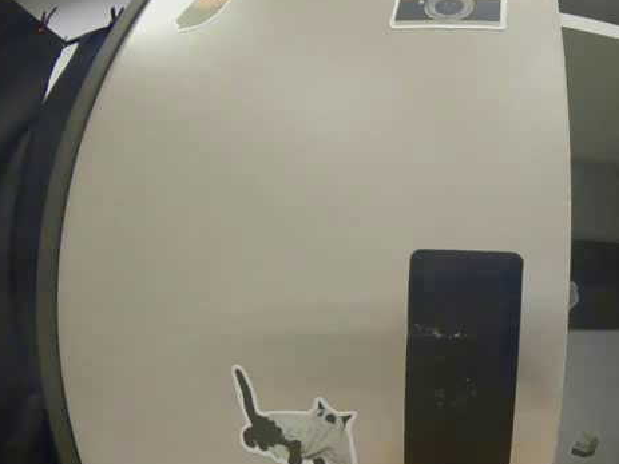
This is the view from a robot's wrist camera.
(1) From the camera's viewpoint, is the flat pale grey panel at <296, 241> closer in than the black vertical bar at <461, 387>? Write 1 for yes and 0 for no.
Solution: 0
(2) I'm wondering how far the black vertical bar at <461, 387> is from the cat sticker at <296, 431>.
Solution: 0.085 meters
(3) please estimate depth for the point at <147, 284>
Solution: 0.190 meters
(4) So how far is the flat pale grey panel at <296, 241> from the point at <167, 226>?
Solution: 0.064 meters
